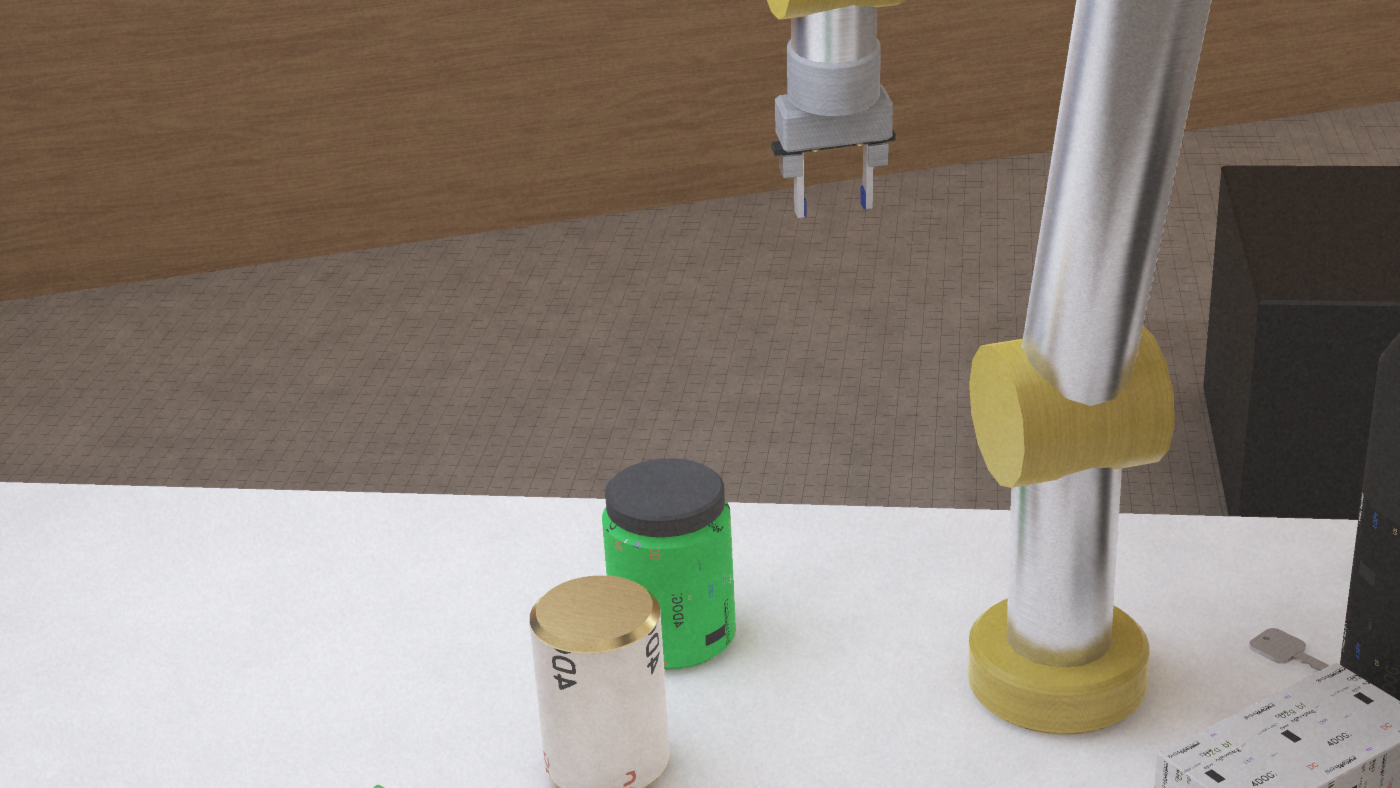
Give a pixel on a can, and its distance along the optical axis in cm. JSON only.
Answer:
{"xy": [600, 683], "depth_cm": 109.0}

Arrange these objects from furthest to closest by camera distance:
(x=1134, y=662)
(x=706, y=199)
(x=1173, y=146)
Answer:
(x=706, y=199)
(x=1134, y=662)
(x=1173, y=146)

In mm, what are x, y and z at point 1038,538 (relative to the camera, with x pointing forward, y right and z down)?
(1131, 194, 83)

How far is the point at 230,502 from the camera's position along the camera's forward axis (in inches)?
57.09

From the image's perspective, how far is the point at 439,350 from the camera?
9.916ft

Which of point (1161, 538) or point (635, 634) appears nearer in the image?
point (635, 634)

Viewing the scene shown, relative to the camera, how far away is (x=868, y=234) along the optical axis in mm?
3336

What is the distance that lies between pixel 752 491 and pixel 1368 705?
61.83 inches

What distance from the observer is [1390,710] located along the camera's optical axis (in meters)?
1.061

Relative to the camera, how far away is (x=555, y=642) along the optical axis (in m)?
1.087

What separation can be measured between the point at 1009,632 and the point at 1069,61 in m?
0.376

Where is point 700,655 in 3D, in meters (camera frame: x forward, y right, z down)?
(1.234, 0.000, 0.164)

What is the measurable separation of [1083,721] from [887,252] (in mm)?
2154

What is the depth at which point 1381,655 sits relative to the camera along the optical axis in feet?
3.625

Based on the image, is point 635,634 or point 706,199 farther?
point 706,199

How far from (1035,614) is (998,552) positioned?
0.619 feet

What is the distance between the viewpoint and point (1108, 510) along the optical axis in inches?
44.22

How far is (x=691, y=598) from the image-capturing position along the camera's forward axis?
1.212m
